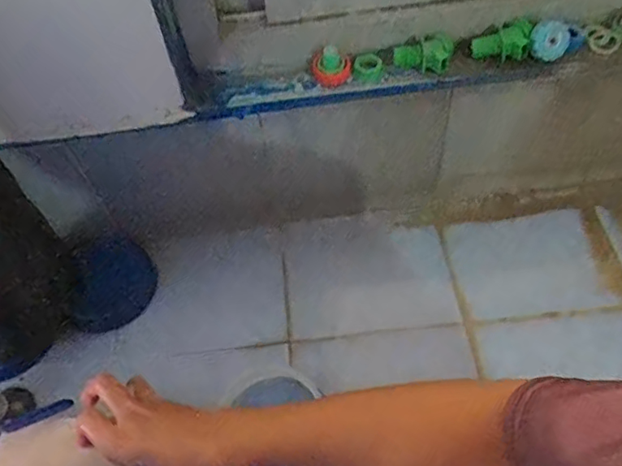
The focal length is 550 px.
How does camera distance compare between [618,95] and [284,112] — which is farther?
[618,95]

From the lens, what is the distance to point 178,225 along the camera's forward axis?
0.642 metres

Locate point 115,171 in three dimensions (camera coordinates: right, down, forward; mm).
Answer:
(-214, -67, 596)

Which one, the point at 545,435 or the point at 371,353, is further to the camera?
the point at 371,353

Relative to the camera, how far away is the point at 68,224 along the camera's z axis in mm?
612

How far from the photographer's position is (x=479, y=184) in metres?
0.710

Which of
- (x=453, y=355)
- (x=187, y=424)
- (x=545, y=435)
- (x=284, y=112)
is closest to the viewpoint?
(x=545, y=435)

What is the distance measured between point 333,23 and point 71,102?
274 mm

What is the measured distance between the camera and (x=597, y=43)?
567mm

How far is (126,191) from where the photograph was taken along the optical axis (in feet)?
2.004

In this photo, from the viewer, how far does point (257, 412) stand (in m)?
0.463

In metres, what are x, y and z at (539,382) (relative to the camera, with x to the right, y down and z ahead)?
(0.161, 0.106, 0.385)

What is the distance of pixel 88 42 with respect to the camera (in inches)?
19.86

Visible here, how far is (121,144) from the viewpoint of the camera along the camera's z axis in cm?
57.8

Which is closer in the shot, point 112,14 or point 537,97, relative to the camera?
point 112,14

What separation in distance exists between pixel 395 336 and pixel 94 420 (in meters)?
0.318

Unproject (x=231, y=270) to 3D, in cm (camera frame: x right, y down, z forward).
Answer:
(-9.7, 4.6, 65.9)

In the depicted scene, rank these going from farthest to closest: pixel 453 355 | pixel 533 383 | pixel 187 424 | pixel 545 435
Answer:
pixel 453 355
pixel 187 424
pixel 533 383
pixel 545 435

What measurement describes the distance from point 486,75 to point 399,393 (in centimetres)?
33.2

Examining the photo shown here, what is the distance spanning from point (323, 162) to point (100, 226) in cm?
26.6

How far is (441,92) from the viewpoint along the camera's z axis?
22.06 inches

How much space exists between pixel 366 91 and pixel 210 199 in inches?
8.66

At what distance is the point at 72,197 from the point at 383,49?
371mm
